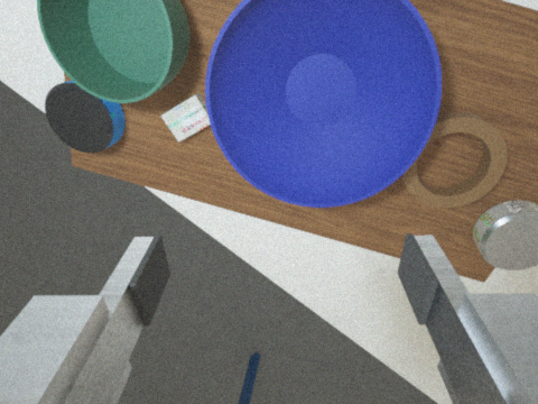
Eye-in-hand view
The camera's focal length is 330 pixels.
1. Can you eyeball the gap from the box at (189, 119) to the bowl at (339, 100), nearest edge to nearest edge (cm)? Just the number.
4.8
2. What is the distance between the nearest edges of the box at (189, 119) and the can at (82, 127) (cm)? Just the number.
5.3
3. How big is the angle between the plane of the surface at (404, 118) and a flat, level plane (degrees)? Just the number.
48
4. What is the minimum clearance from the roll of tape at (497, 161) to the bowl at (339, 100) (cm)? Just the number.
2.9
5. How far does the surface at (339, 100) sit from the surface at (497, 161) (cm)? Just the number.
18.2
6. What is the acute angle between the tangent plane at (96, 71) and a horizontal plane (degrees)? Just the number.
82
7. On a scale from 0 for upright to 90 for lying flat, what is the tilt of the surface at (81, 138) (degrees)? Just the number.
90
